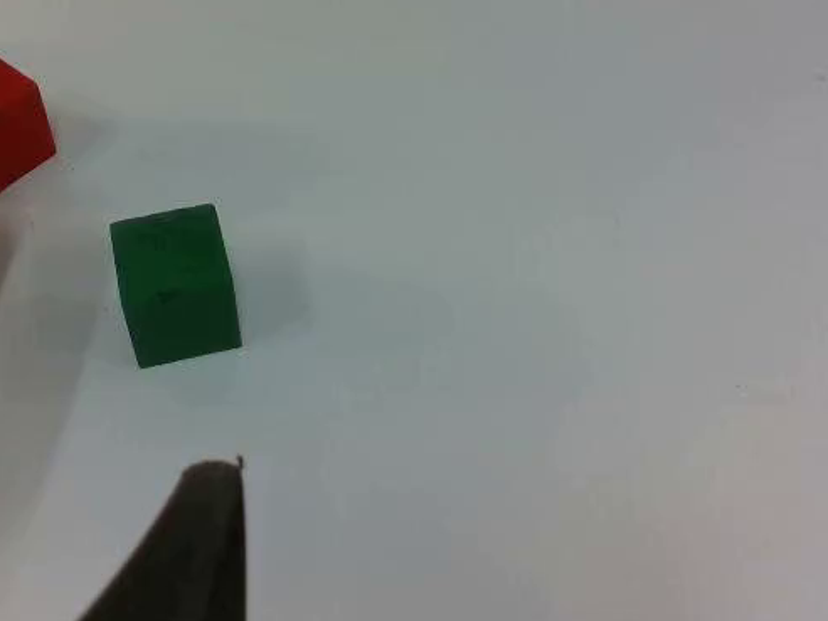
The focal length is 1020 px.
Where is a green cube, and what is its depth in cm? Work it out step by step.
Pixel: (175, 281)
Opposite edges: (161, 212), (189, 356)
Size in pixels = √((189 - 161)² + (356 - 212)²) = 147 px
True size ≈ 6.6 cm
Depth = focal length × true size / size in pixels = 1020 × 6.6 / 147 = 45.8 cm
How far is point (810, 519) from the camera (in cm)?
40.7
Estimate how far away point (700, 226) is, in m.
0.508
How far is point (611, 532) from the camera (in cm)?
40.7
